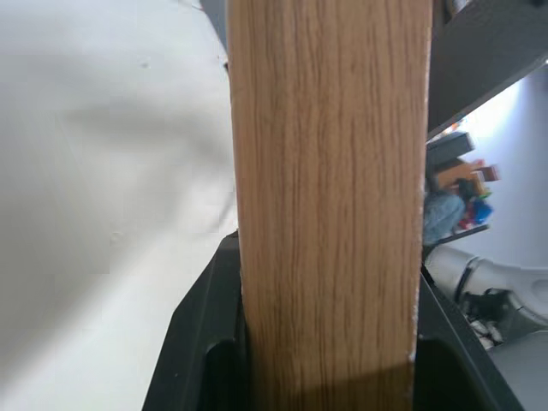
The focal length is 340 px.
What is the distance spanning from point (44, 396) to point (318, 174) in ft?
0.645

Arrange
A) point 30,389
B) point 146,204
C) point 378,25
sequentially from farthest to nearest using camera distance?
1. point 146,204
2. point 30,389
3. point 378,25

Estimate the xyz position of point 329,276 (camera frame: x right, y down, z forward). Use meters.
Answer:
(0.010, 0.012, 0.059)

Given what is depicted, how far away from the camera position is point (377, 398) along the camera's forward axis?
0.060m

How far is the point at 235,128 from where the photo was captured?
0.062m

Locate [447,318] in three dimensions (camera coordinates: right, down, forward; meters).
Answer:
(0.034, 0.022, 0.065)

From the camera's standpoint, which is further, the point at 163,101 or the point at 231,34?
the point at 163,101

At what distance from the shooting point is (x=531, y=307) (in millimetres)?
307

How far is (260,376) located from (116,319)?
19.4cm

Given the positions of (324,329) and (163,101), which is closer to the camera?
(324,329)

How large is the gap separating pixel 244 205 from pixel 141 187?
25.0cm

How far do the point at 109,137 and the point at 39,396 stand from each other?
0.611ft

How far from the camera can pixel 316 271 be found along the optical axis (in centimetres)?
5.9

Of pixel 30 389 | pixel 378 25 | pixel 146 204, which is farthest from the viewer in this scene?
pixel 146 204

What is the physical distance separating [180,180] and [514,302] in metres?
0.343

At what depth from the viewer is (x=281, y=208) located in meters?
0.059

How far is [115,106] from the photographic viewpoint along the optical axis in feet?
0.962

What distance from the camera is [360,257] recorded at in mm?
59

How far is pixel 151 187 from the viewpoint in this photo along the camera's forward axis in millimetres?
298

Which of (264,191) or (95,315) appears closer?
(264,191)

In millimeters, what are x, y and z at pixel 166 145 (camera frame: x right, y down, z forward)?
(-108, -62, 340)

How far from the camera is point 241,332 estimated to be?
0.061 metres

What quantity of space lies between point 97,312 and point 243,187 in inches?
7.74
